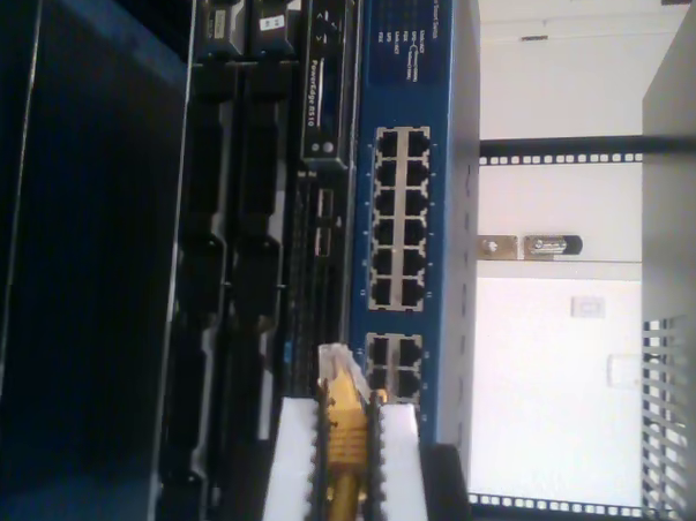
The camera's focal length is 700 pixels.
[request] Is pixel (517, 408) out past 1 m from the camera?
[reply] Yes
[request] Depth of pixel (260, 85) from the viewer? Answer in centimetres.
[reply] About 34.0 cm from the camera.
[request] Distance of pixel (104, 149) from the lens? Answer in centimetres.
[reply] Looks like 46.2 cm.
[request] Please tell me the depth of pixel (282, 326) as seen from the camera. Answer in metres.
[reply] Its depth is about 0.327 m.
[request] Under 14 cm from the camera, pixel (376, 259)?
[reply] No
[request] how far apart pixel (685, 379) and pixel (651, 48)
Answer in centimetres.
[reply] They're about 266.0 cm apart.
